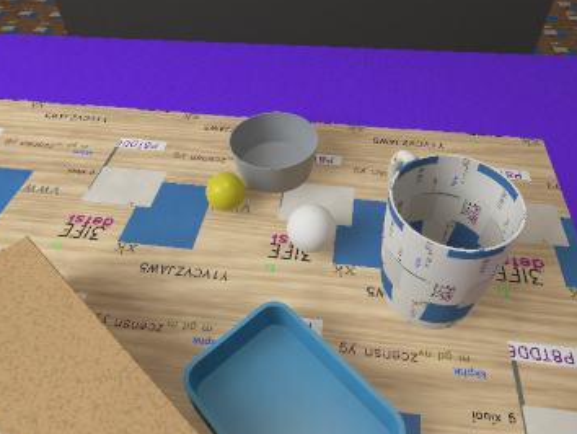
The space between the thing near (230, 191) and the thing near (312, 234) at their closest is 50 mm.
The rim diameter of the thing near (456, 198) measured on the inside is 79 mm.
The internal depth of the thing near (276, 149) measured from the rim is 33 mm.
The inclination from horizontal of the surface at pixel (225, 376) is 1 deg.
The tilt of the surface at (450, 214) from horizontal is 87 deg.
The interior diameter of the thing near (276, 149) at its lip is 81 mm.
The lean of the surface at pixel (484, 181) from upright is 0 deg.
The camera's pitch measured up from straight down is 41 deg.
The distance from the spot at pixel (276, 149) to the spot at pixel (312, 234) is 140 mm.
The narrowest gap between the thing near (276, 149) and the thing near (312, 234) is 40 mm.
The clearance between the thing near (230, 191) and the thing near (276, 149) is 8 mm.
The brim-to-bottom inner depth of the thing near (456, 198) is 94 mm.
